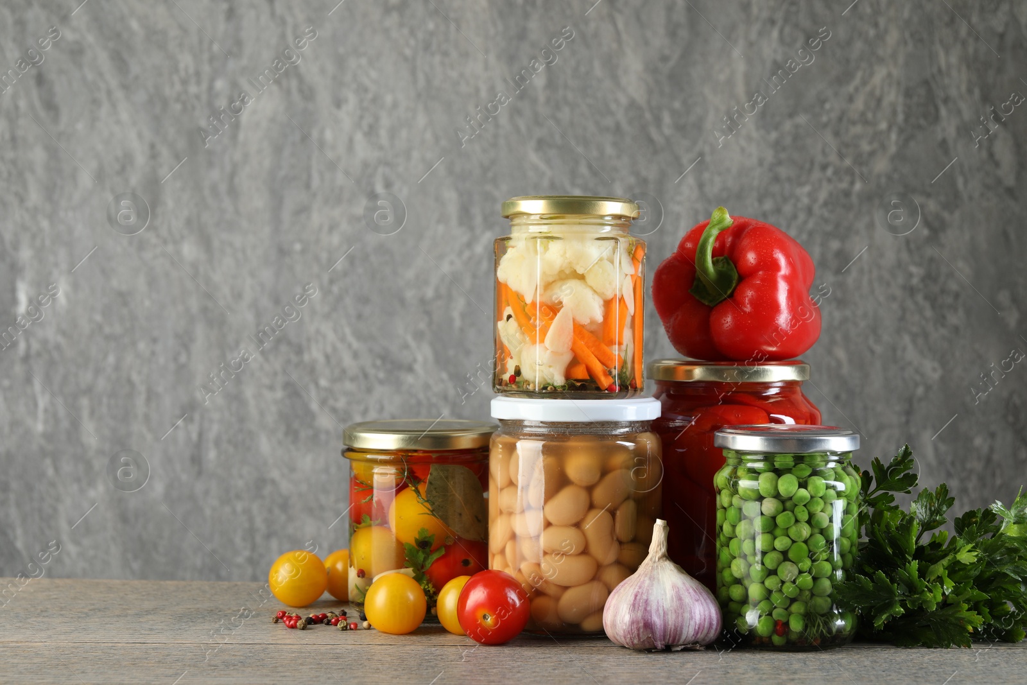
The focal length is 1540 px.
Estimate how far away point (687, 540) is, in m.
0.83
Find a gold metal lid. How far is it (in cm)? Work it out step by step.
Location: (727, 372)
Endpoints: (649, 370), (807, 372)
Span in the image = sqrt((807 - 649)^2 + (372 - 370)^2) = 158 px
True span: about 8.5 cm
Depth = focal length * true span / span in the image = 1540 * 8.5 / 158 = 82.8 cm
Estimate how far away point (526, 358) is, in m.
0.80
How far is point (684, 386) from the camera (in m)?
0.85
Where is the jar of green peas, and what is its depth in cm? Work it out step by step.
Location: (785, 533)
Endpoints: (784, 648), (788, 424)
Span in the image = sqrt((788 - 784)^2 + (648 - 424)^2) = 224 px
True span: about 11.0 cm
Depth = focal length * true span / span in the image = 1540 * 11.0 / 224 = 75.6 cm
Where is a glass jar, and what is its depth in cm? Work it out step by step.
Location: (571, 502)
Endpoints: (559, 632), (583, 400)
Span in the image = sqrt((583 - 559)^2 + (632 - 400)^2) = 233 px
True span: about 12.0 cm
Depth = focal length * true span / span in the image = 1540 * 12.0 / 233 = 79.3 cm
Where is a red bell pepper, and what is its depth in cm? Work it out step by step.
Location: (737, 292)
Endpoints: (656, 273), (819, 312)
Span in the image = sqrt((819 - 656)^2 + (312 - 273)^2) = 168 px
True span: about 9.2 cm
Depth = focal length * true span / span in the image = 1540 * 9.2 / 168 = 84.3 cm
